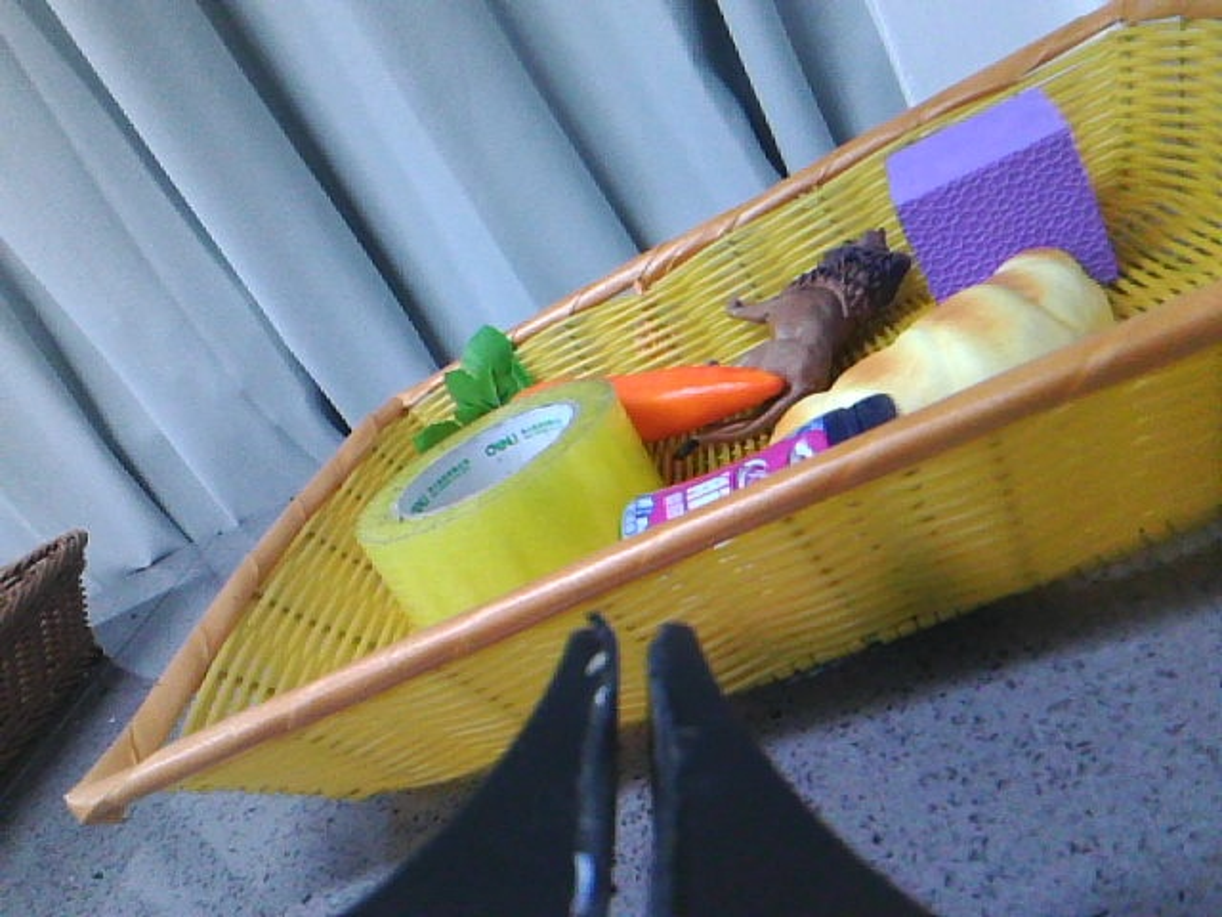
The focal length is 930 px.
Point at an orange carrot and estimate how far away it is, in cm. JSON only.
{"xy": [676, 400], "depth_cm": 37.8}
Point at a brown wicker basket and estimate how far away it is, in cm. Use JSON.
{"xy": [48, 650], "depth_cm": 51.4}
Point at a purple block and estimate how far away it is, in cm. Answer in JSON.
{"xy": [995, 186], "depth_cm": 31.6}
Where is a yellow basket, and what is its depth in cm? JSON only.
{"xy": [1075, 459], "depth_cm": 18.5}
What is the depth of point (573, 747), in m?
0.084
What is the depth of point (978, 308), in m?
0.271
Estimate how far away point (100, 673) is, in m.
0.547
